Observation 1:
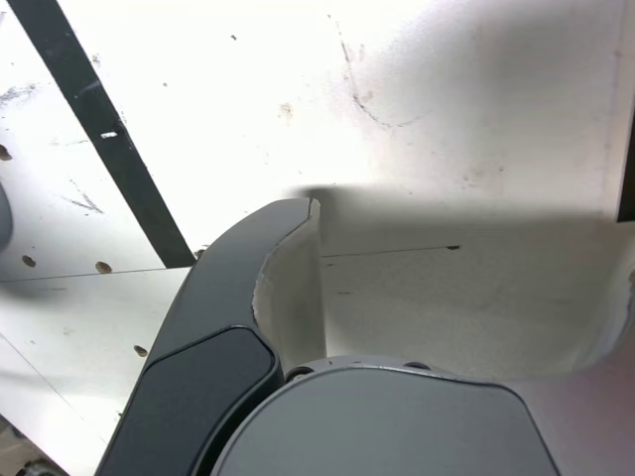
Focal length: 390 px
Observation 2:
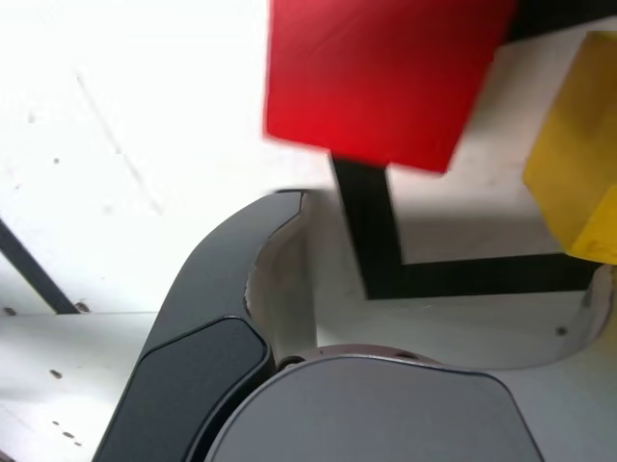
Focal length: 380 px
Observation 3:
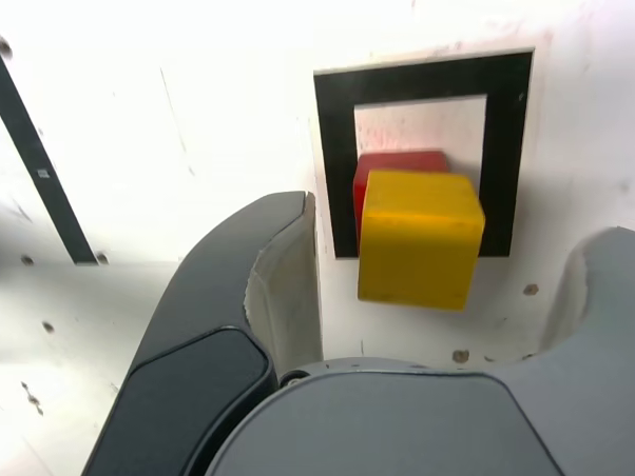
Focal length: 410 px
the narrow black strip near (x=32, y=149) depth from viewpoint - 24.5 centimeters
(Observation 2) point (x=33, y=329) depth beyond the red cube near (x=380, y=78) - 16.5 centimeters
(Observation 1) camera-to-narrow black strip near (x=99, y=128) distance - 15.6 centimeters
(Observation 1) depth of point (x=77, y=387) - 29.4 centimeters
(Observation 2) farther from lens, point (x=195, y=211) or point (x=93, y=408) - Point (x=93, y=408)
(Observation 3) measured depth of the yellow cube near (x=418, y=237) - 14.3 centimeters
